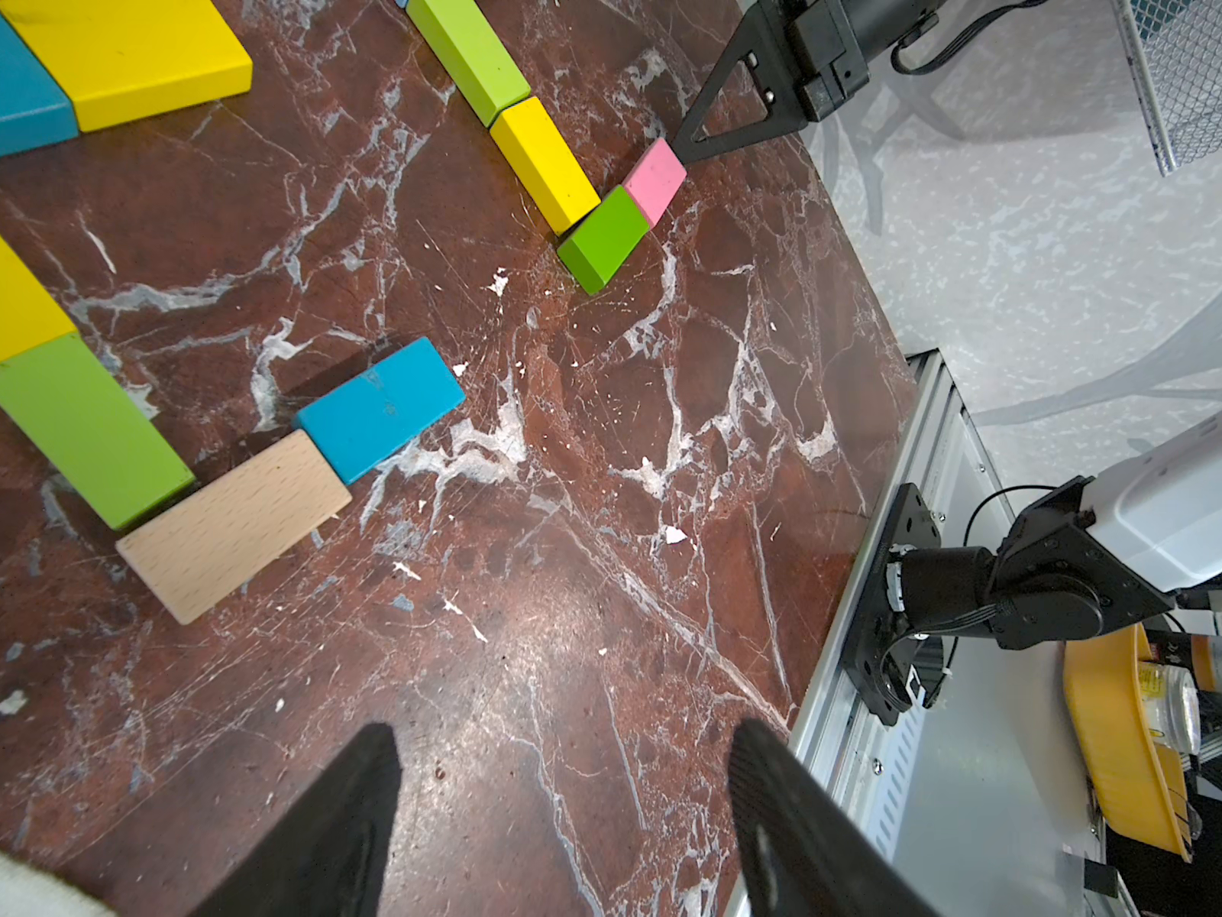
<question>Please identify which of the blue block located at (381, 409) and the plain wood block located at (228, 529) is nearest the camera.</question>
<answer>The plain wood block</answer>
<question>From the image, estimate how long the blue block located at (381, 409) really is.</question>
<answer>0.058 m</answer>
